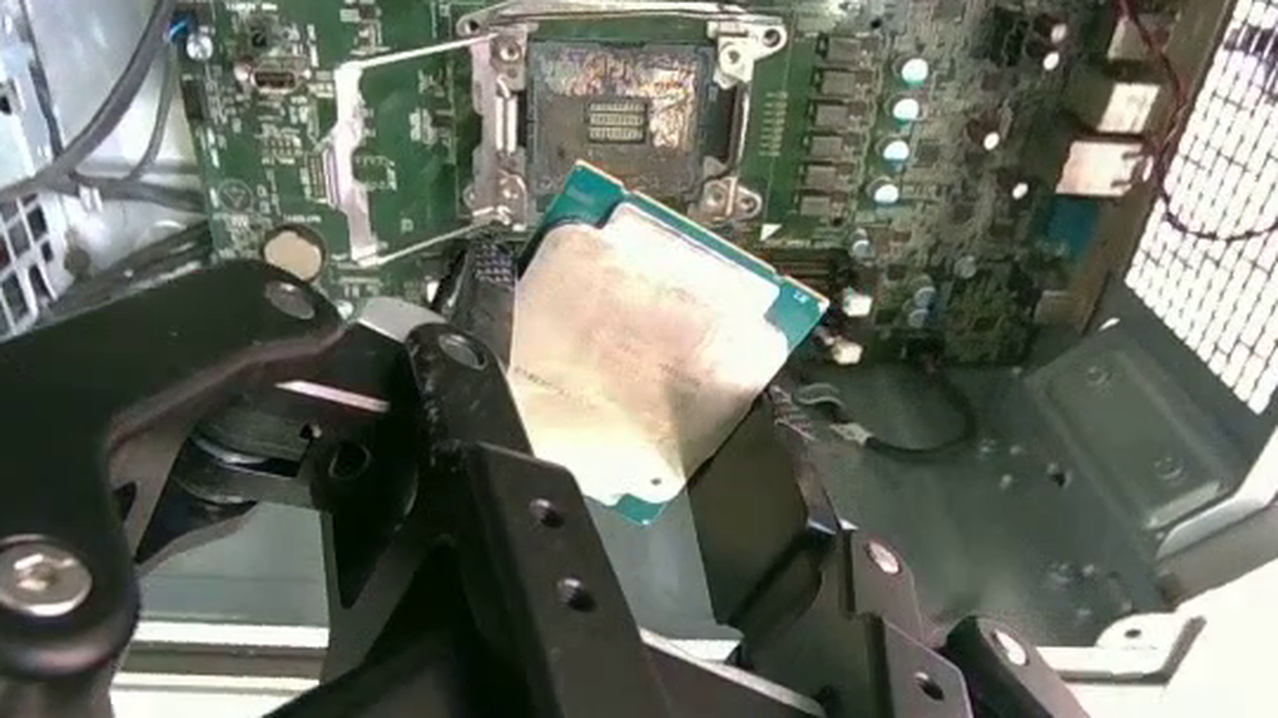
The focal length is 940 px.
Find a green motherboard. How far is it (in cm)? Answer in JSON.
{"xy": [861, 64], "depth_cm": 29.6}
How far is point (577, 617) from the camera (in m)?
0.076
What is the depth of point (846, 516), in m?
0.296
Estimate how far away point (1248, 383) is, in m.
0.243
